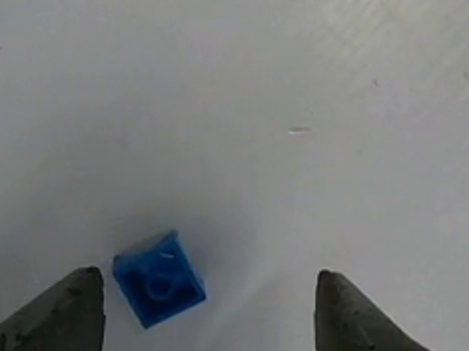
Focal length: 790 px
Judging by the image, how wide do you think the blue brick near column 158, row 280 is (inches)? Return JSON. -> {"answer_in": 0.7}
